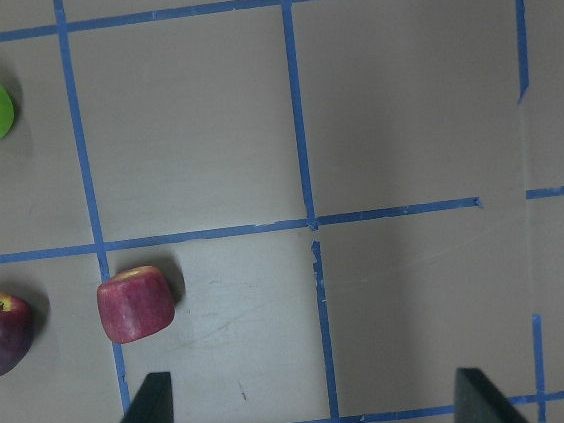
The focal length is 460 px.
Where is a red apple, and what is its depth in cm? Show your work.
Pixel: (135, 301)
Edge pixels: (100, 315), (170, 292)
Size in pixels = √((170 - 100)² + (315 - 292)²) = 74 px
Actual size ≈ 7.2 cm
Depth = focal length · actual size / size in pixels = 460 · 7.2 / 74 = 44.8 cm
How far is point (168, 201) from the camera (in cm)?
51.2
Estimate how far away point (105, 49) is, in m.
0.491
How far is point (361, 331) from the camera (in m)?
0.528
